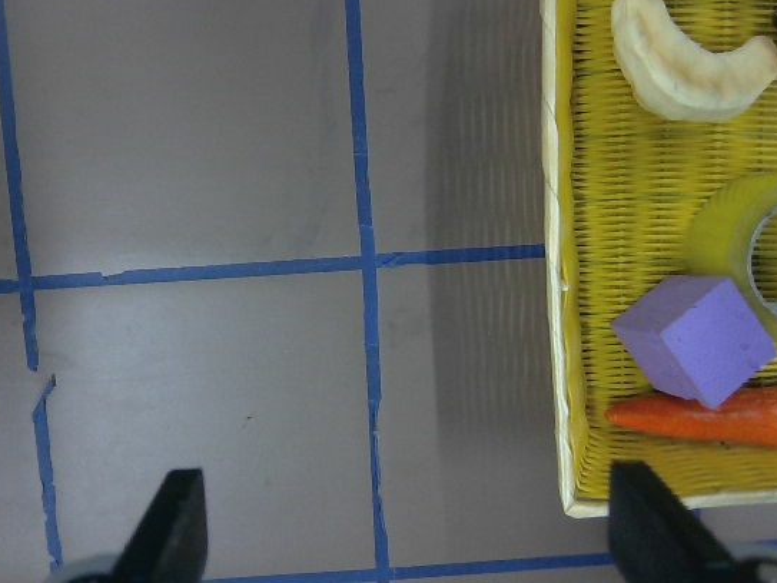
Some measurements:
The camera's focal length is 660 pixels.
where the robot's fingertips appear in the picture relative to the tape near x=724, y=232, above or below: below
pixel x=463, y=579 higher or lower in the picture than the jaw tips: lower
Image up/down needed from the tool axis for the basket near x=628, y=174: up
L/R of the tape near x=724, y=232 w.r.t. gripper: right
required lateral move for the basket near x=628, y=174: right
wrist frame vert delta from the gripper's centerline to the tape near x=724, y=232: up by 35mm
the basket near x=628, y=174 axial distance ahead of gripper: 316mm
